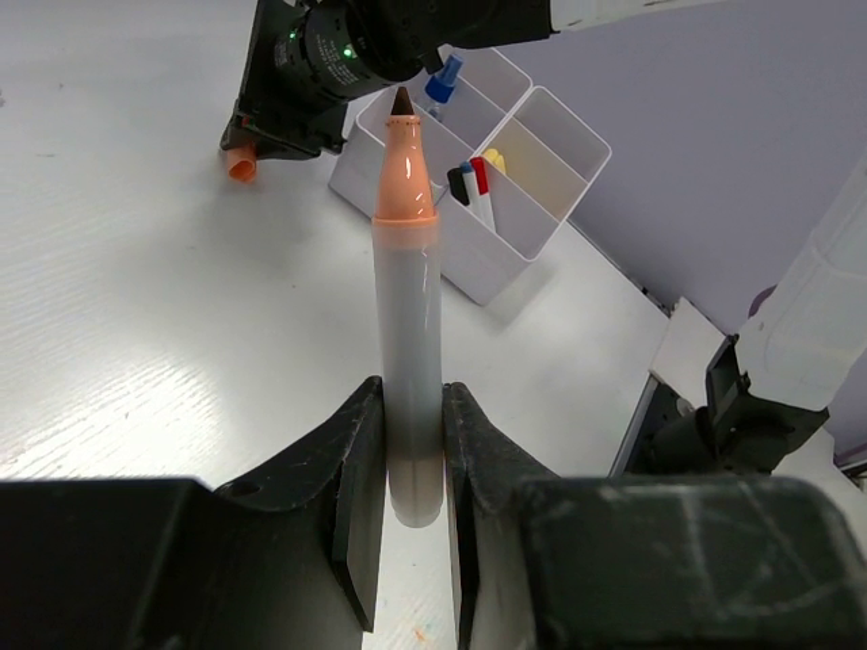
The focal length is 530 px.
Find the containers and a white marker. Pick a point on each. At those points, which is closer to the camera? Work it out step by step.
Containers: pixel (542, 230), depth: about 46.1 cm
White marker: pixel (409, 290), depth: about 11.4 cm
Compare the depths: 11.4 < 46.1
Closer to the camera: white marker
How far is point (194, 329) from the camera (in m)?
0.329
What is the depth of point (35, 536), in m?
0.032
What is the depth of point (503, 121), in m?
0.457
